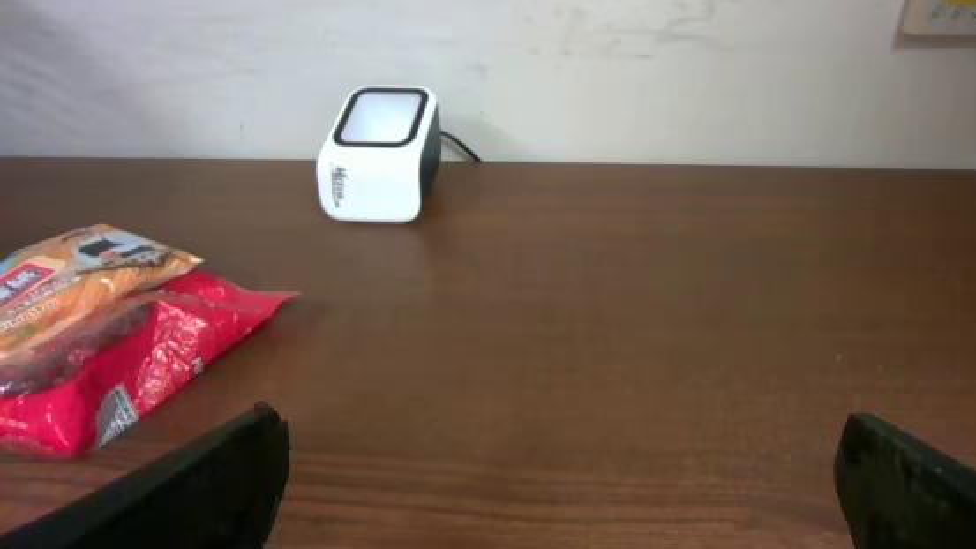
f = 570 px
Left of the end effector or right of it, where's the yellow printed snack bag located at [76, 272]?
(A) right
(B) left
B
How far should the end effector advance along its axis to be level with the yellow printed snack bag?
(A) 24.2 centimetres
(B) 64.0 centimetres
(C) 39.4 centimetres
(D) 103.9 centimetres
A
